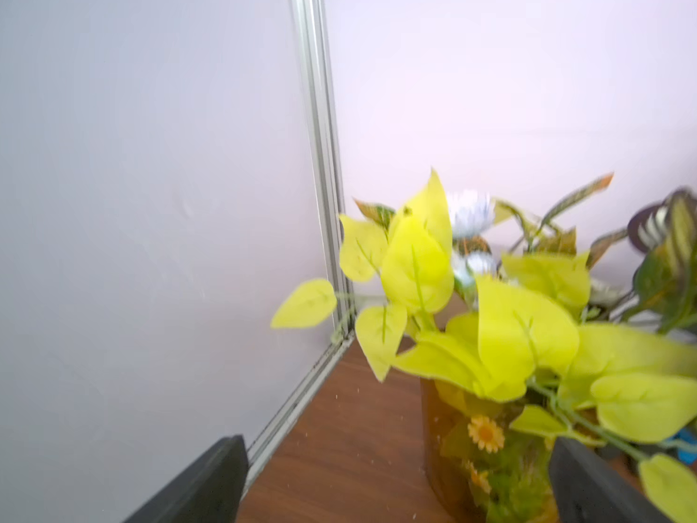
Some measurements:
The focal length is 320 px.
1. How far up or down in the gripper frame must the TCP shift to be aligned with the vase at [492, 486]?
Down by 6.6 in.
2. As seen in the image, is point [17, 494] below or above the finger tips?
Below.
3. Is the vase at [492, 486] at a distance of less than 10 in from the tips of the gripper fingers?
Yes.
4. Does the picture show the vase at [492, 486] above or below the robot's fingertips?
Below.
